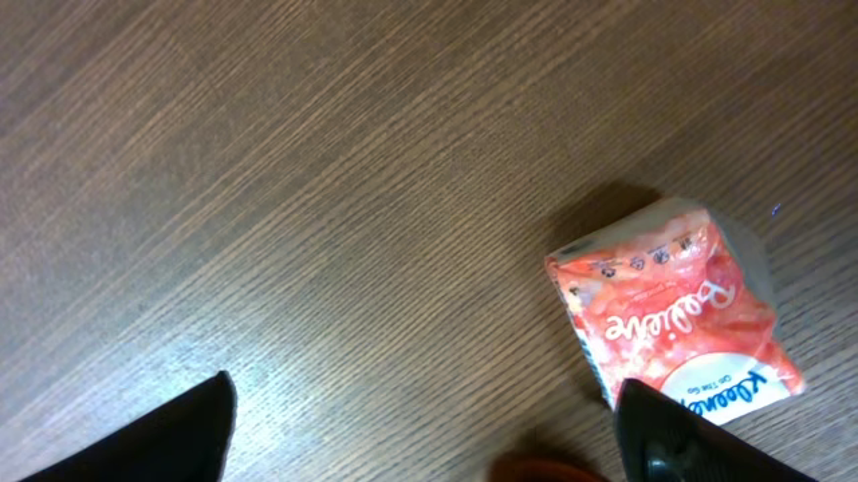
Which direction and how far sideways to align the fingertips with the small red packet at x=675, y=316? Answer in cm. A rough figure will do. right 8
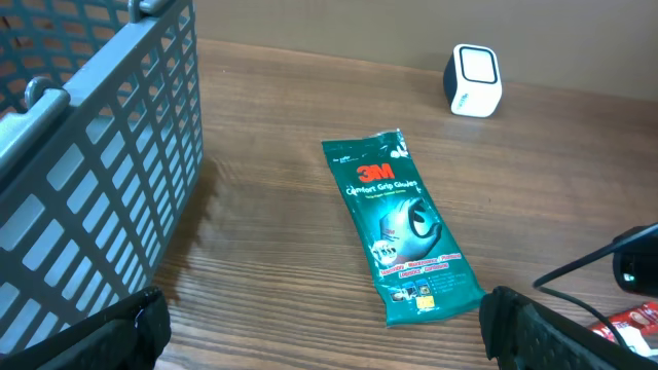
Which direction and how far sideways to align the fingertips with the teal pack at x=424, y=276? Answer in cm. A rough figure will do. right 11
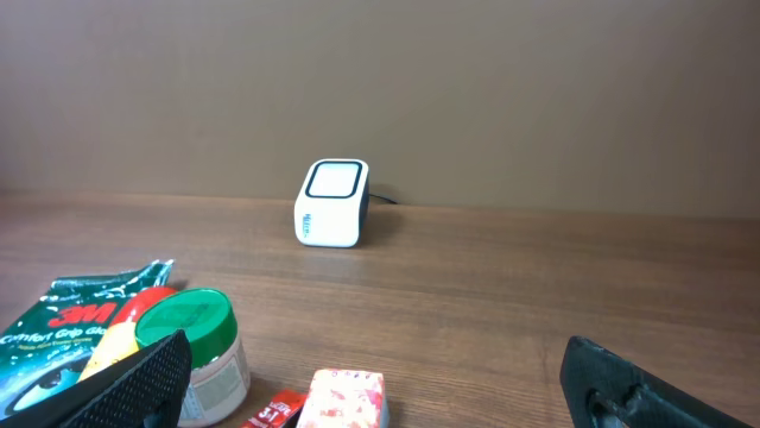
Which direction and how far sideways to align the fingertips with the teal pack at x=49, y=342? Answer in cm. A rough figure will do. left 30
